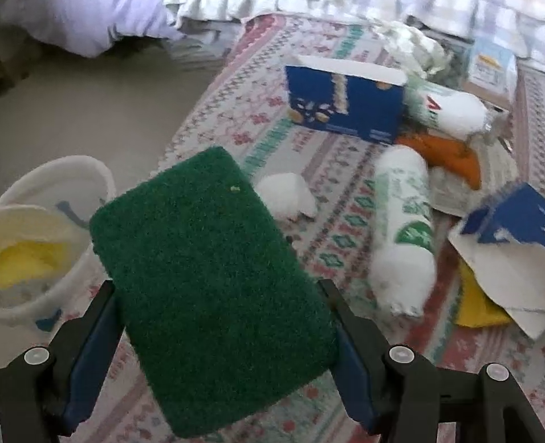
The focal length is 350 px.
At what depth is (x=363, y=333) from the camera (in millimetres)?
89

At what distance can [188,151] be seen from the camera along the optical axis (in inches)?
11.22

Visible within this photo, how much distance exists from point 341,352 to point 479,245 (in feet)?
0.444

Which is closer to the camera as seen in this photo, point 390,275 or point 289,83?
point 390,275

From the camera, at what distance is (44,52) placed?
1.355 m

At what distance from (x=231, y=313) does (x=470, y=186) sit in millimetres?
197

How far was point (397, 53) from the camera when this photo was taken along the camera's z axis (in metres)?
0.262

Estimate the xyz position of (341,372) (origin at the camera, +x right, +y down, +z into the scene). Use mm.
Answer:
(20, 40, 88)

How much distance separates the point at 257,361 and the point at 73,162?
0.313 m

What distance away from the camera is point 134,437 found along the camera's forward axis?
156 millimetres

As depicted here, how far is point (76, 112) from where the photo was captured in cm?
93.9

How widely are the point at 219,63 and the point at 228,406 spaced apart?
98.2 centimetres

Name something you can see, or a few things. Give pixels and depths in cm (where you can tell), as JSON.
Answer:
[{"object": "torn blue carton", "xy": [544, 239]}, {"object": "patterned rug", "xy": [530, 393]}, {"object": "blue box", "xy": [343, 106], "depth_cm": 25.6}, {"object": "white bottle", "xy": [403, 240], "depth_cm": 17.7}, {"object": "white paper wad", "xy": [286, 195], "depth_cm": 22.6}, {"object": "green scouring sponge", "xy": [212, 291], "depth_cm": 9.9}]

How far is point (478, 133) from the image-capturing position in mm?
211

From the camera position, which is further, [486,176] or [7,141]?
[7,141]

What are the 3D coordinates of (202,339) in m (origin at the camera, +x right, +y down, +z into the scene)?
(-0.019, 0.033, 0.094)

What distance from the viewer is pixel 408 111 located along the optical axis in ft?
0.827

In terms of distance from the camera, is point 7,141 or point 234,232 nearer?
point 234,232
